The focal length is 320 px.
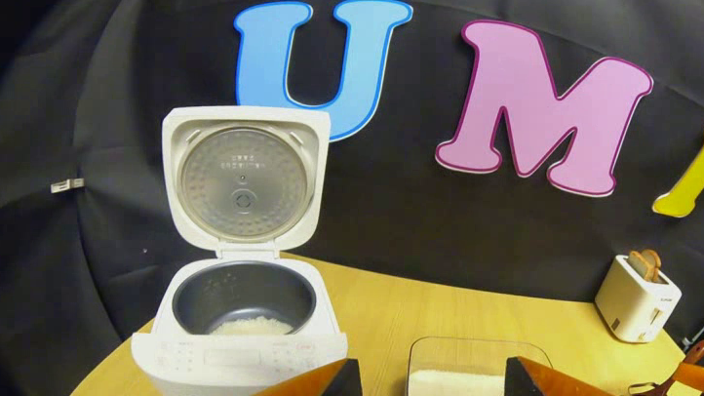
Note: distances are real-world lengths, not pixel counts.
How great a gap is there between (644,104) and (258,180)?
0.658 metres

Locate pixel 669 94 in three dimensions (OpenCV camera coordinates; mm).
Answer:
(536, -244, 310)

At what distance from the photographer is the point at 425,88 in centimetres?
47.3

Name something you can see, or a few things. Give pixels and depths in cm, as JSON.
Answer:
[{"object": "white toaster", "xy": [635, 308], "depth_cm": 39.8}, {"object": "white rice cooker", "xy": [241, 349], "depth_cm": 24.4}]

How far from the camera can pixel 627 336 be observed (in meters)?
0.408

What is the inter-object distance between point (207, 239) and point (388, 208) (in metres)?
0.342

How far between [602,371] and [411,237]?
50.5cm

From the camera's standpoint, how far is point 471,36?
0.406 meters

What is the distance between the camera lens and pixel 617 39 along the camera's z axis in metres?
0.315

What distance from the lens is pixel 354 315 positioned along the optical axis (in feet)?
1.872

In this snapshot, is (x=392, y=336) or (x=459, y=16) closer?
(x=459, y=16)

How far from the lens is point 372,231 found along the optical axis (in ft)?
2.121

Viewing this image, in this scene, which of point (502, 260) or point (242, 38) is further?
point (502, 260)

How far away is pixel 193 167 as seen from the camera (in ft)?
1.356

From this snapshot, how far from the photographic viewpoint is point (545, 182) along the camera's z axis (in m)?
0.482

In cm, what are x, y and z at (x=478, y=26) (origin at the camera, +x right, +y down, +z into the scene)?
(17.2, -31.3, 39.5)

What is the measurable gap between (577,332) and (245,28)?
0.991m

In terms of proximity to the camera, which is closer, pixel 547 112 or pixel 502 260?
pixel 547 112
